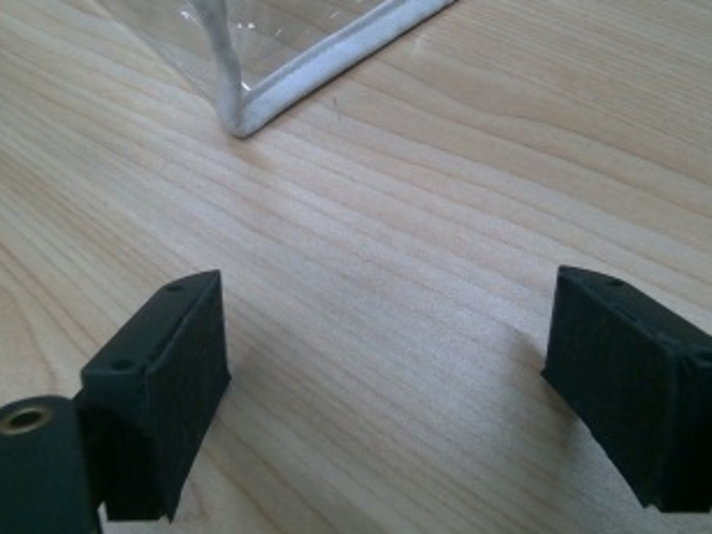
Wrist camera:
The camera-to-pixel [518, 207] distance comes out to 129 millimetres.
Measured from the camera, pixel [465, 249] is 123 millimetres away.
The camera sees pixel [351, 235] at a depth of 124 millimetres.
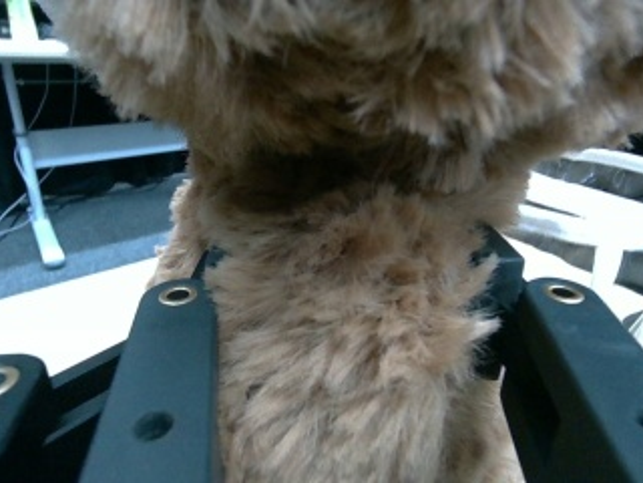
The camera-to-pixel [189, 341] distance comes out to 65 millimetres.
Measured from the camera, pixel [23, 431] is 54 millimetres away.
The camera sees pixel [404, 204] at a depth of 75 millimetres.
